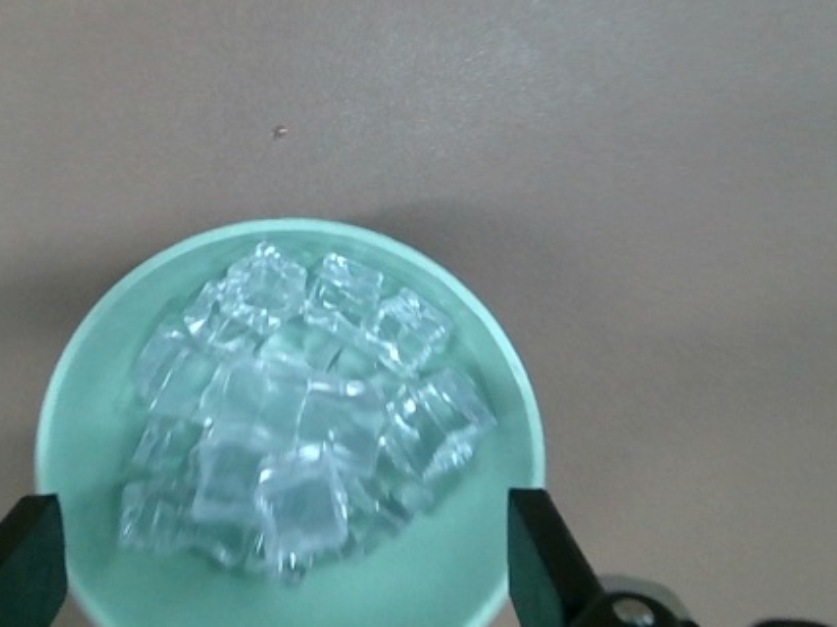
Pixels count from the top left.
**how far is the hand from the ice at (406, 334) at the finger tips
A: 266 mm B: 168 mm C: 67 mm D: 106 mm**
C: 67 mm

**how far forward must the claw go to be level with the bowl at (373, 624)
A: 31 mm B: 49 mm C: 75 mm D: 20 mm**
B: 49 mm

**Is the bowl left or right of the robot hand?
A: left B: right**
B: right

**in the cam frame, jaws up or down toward the bowl
A: up B: down**
B: down

